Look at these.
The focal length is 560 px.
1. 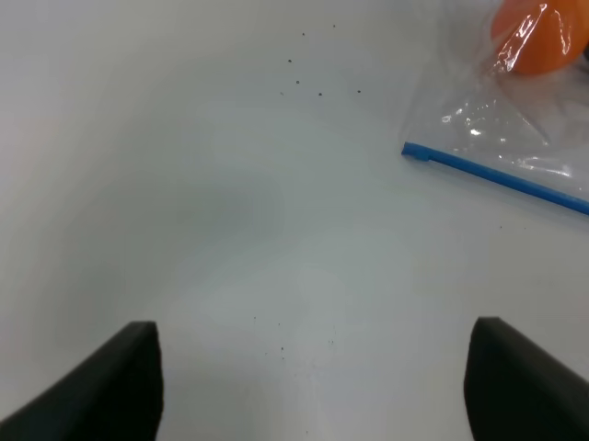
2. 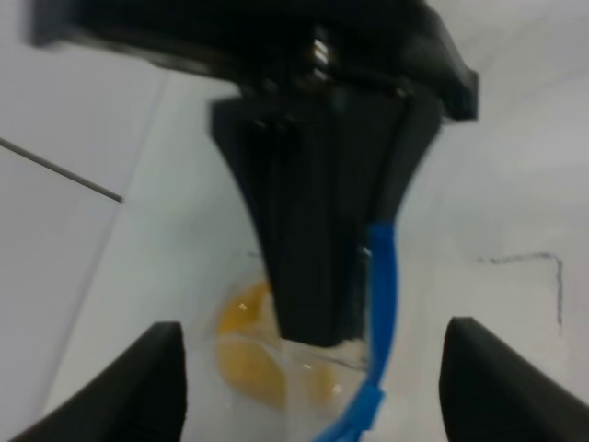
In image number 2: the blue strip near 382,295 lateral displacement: Right 2.2 centimeters
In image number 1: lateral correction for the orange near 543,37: Right 20.5 centimeters
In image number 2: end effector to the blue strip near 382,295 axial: 4.6 centimeters
